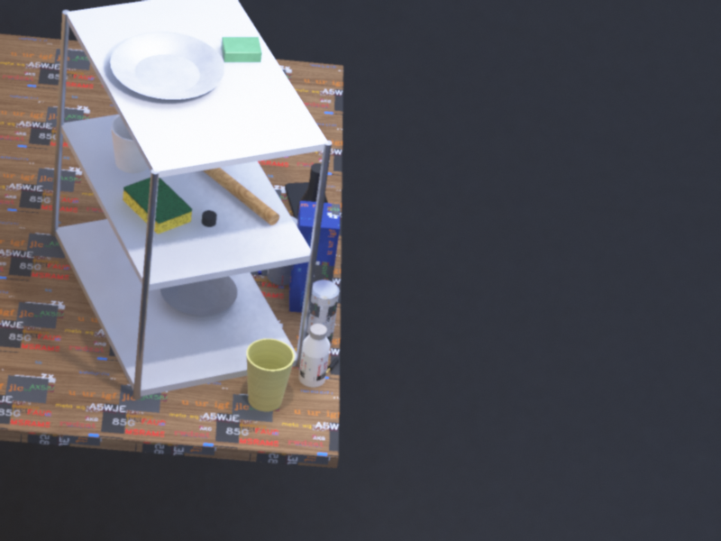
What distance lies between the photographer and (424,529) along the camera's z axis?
19.763 feet

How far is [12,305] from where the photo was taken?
518.5cm

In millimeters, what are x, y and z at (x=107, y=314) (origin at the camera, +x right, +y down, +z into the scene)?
(-466, 81, 5173)

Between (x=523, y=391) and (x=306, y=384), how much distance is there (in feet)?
4.532

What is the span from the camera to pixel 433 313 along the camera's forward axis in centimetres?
657.7

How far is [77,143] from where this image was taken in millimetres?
5146

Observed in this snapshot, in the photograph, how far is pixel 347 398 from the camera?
6.318 metres

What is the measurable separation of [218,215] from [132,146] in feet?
0.658

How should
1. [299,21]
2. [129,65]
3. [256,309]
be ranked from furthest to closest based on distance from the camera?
[299,21], [256,309], [129,65]

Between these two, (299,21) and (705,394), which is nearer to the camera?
(705,394)

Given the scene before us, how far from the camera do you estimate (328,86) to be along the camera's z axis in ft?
19.099

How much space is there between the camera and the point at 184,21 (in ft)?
16.561

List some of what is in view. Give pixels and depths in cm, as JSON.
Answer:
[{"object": "bottle", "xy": [314, 357], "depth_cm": 505.8}, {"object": "plate", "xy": [168, 65], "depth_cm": 493.2}]

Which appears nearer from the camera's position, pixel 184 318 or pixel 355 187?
pixel 184 318

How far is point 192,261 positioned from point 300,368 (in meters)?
0.319

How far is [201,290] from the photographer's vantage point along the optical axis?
5.247 metres

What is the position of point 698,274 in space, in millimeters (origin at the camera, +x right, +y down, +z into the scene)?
(820, 10, 6799)

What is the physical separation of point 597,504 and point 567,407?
312 millimetres
